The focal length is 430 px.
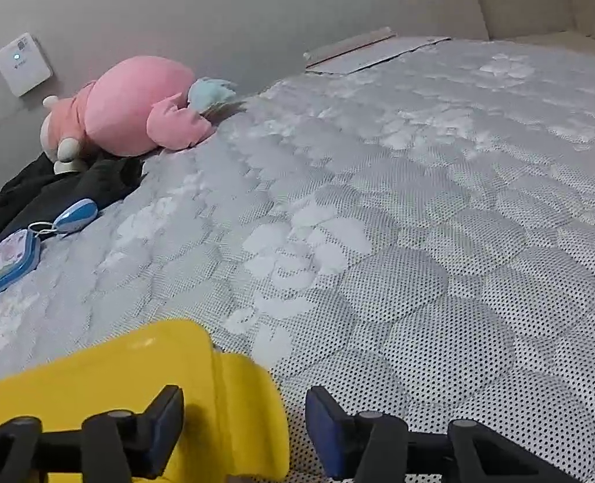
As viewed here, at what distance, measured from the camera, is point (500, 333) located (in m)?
0.217

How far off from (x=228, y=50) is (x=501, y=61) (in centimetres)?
74.5

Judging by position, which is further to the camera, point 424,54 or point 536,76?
point 424,54

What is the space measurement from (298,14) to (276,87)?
10.79 inches

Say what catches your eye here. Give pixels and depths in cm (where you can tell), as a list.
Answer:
- yellow plastic box (148, 385)
- blue-rimmed tin (6, 266): 56.7 cm
- grey patterned mattress (444, 228): 31.6 cm
- pink plush toy (131, 106): 83.0 cm

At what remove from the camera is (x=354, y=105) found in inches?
26.63

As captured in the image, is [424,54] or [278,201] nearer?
[278,201]

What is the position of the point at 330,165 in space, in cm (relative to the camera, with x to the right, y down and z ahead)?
(3.9, -8.8, 49.3)

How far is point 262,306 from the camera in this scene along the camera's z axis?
311 mm

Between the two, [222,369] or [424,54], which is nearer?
[222,369]

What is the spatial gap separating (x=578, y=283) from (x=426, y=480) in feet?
0.516

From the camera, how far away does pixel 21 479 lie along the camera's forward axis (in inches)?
2.19

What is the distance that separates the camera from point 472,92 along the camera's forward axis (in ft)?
1.843

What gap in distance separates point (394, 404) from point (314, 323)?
3.47 inches

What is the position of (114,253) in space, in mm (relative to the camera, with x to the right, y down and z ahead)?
(-229, 12, 509)

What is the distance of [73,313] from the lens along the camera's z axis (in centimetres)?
41.1

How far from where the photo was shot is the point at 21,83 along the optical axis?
983mm

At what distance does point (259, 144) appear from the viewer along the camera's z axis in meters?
0.665
